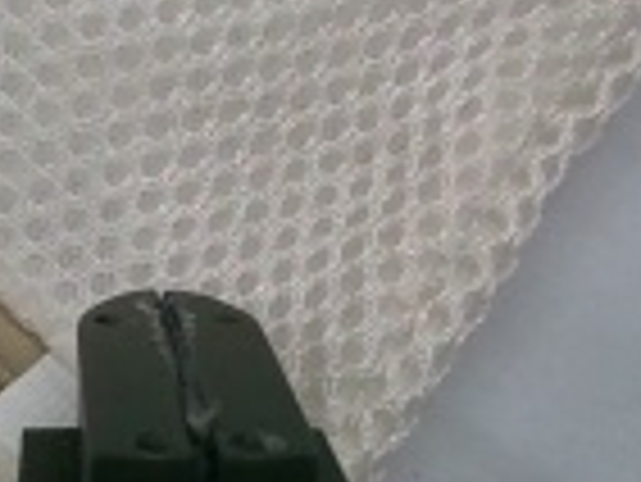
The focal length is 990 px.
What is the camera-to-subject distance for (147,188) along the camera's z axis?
105 mm

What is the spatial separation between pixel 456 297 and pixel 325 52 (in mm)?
29

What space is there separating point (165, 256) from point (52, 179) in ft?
0.049

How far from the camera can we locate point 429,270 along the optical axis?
104 millimetres

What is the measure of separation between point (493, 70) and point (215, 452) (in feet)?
0.187

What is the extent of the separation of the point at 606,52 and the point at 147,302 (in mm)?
55

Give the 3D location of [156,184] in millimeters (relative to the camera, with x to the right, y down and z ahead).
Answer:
(-17, -6, 105)

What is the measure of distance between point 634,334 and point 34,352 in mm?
70

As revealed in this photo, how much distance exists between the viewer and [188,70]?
10.6 centimetres

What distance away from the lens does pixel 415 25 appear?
111 millimetres

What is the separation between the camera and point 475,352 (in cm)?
12.1

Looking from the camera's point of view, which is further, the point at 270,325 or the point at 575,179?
the point at 575,179

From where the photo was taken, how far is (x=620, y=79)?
0.379 ft

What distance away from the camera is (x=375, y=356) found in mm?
100

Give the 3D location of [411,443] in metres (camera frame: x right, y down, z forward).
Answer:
(0.009, 0.021, 0.106)

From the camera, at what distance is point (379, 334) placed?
3.99 inches

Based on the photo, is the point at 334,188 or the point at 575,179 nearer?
the point at 334,188

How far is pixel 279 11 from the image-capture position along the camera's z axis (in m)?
0.108

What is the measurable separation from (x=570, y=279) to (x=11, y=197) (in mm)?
67

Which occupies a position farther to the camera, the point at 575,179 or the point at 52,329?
the point at 575,179

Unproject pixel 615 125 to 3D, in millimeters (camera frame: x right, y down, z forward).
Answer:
(36, -14, 138)
